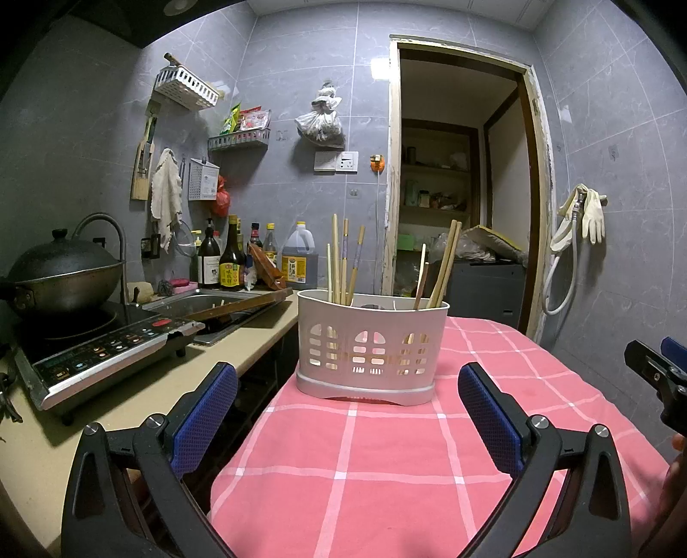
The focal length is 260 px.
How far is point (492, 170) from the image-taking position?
1.750 meters

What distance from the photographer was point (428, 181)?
2114mm

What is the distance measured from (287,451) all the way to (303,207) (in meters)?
0.922

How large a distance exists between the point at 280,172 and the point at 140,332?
880 millimetres

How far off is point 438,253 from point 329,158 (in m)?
0.880

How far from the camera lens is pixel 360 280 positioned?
3.346ft

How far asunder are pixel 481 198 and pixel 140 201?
7.612ft

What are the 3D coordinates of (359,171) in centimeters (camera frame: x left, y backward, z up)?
(-5.7, -94.4, 45.6)

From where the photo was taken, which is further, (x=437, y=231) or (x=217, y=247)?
(x=437, y=231)

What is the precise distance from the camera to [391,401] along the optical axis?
30.4cm

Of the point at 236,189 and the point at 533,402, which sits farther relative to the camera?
the point at 236,189

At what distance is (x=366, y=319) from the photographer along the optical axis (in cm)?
28.7

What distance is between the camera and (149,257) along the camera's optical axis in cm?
66.5

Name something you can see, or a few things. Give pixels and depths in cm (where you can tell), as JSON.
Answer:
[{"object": "sink", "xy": [214, 304]}, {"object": "white slotted utensil holder", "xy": [369, 350], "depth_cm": 29.6}, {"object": "induction cooker", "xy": [102, 348]}, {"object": "wok", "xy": [64, 274]}, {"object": "beige counter", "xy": [142, 386], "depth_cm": 25.6}, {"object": "pink checked tablecloth", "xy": [378, 463], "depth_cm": 20.0}]

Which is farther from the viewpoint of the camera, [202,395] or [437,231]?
[437,231]

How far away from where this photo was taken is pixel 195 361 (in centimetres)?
35.5

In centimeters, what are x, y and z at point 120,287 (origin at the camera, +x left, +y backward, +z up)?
(56.6, -48.4, 0.6)

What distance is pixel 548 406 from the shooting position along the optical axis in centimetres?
25.7
